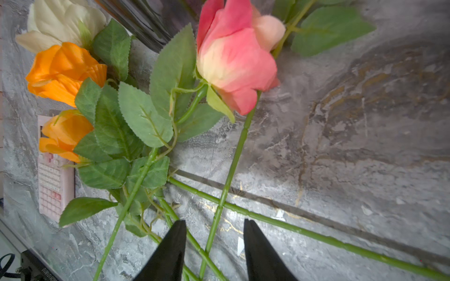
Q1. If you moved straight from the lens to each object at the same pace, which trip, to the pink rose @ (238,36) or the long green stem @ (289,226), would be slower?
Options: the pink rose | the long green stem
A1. the long green stem

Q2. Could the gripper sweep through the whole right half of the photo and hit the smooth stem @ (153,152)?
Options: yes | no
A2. no

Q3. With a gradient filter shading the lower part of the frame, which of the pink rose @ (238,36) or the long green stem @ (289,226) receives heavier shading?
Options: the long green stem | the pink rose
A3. the long green stem

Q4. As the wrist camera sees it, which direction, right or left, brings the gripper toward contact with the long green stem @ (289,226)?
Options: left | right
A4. right

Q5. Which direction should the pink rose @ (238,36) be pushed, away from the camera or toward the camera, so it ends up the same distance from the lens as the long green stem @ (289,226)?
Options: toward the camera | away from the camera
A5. away from the camera

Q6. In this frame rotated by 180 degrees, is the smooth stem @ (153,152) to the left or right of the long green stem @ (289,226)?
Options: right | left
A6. right

